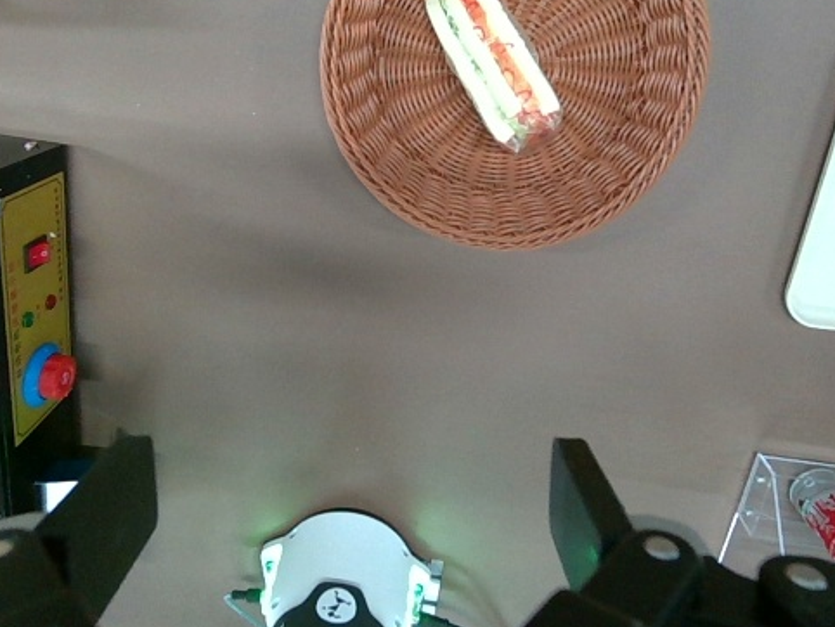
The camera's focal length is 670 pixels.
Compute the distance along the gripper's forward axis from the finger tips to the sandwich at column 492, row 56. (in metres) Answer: 0.333 m
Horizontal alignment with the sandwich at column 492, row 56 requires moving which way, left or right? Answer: right
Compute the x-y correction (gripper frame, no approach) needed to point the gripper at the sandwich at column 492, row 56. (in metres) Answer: right 0.073 m, up 0.123 m
